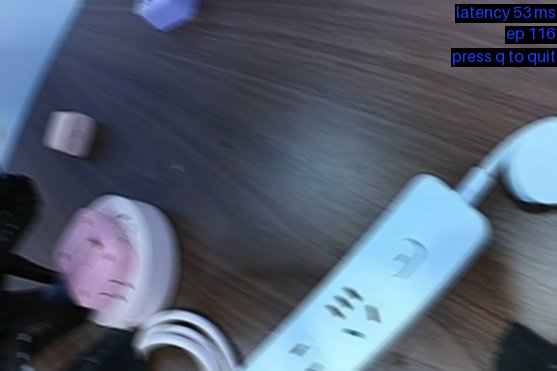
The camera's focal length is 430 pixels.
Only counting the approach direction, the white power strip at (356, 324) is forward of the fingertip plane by 72 mm.
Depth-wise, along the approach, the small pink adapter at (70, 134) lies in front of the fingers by 282 mm.
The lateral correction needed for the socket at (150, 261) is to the left.
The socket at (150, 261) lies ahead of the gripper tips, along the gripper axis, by 146 mm.
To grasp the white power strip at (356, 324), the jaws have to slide right.
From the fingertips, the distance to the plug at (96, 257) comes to 229 mm.
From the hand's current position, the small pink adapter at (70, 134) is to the left.
